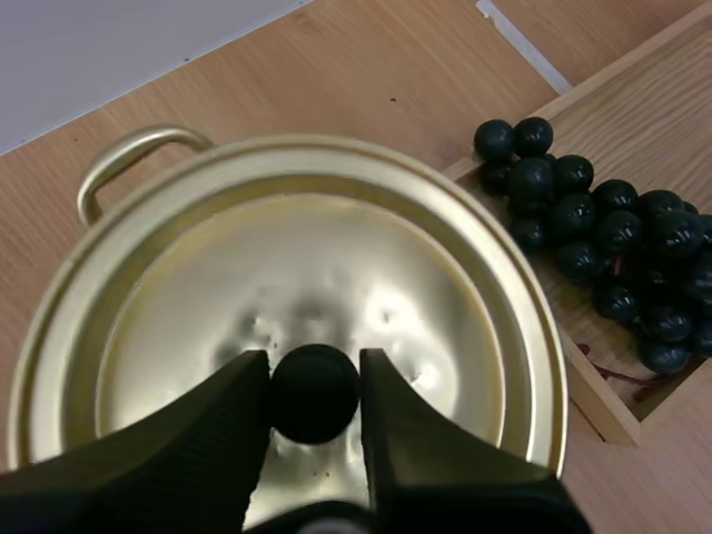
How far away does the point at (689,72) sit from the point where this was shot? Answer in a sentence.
It's about 11.0 in away.
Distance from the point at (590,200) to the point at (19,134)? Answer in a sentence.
I get 11.7 in.
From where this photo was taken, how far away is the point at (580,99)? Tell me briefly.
Depth: 9.7 in.
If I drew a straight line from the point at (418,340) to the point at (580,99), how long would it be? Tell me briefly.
roughly 7.4 in
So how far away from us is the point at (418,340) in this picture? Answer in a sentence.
It's 6.0 in away.
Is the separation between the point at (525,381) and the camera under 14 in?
yep
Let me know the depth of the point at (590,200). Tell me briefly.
Close to 7.9 in.
